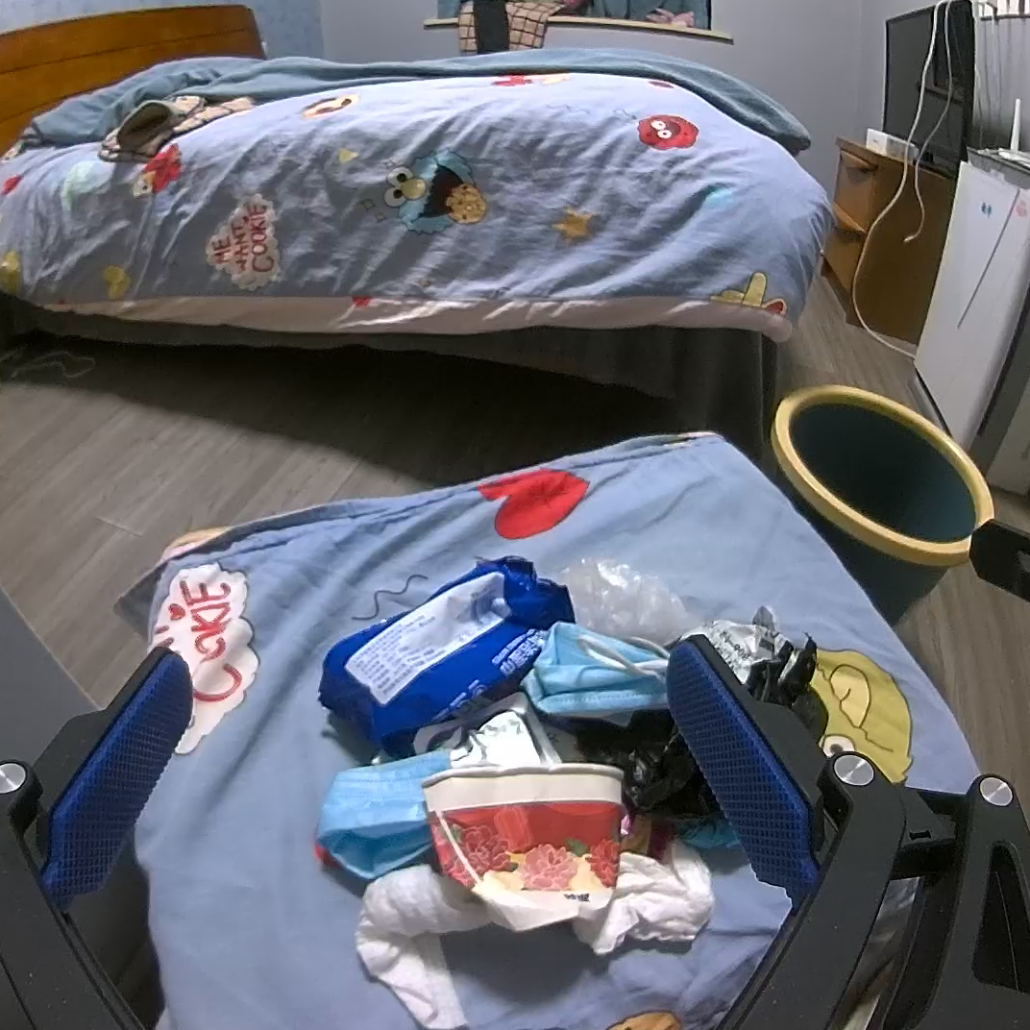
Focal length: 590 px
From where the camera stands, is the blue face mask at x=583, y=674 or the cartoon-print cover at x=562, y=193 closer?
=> That's the blue face mask.
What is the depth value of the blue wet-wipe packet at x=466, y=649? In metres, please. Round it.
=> About 0.32 metres from the camera.
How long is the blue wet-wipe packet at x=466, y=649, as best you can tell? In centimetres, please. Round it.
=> Around 15 centimetres long.
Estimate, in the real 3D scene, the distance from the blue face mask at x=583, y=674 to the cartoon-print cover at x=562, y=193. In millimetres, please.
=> Somewhere around 590 millimetres.
